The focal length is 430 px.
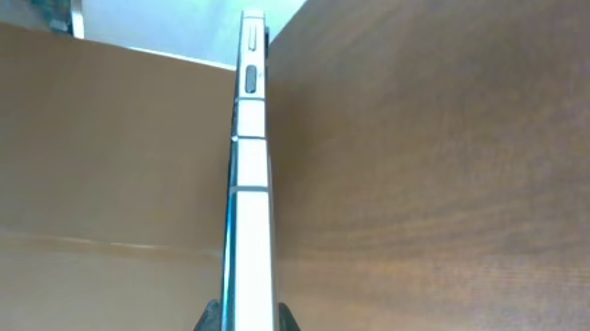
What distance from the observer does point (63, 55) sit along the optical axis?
83.5 centimetres

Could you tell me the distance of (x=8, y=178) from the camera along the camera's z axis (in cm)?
74.9

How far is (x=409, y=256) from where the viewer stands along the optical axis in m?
0.409

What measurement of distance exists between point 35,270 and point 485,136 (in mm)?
753

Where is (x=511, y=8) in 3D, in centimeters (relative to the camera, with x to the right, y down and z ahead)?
(16.9, -12.3, 35.4)

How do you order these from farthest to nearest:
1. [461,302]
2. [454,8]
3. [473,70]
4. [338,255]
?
[338,255] > [454,8] > [473,70] > [461,302]

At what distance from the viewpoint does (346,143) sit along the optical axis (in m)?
0.549

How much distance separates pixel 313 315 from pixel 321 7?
461 mm

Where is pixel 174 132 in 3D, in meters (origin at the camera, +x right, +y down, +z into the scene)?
(-0.258, -0.069, 0.902)

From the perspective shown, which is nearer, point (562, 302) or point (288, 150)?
point (562, 302)

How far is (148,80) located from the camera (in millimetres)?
903

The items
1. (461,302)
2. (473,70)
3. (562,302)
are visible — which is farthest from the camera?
(473,70)

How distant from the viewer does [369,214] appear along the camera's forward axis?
1.567 ft

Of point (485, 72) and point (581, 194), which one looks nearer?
point (581, 194)

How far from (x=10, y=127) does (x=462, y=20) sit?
78.1cm

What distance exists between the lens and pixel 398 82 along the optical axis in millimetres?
473

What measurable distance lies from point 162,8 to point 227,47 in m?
0.163

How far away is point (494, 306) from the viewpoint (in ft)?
1.052

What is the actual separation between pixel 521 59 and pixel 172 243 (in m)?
0.700

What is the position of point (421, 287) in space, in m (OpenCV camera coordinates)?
(0.109, 0.107, 0.388)

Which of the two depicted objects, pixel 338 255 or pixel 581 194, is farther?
pixel 338 255

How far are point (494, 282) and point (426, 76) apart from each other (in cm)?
20.3

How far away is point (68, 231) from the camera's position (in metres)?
0.773
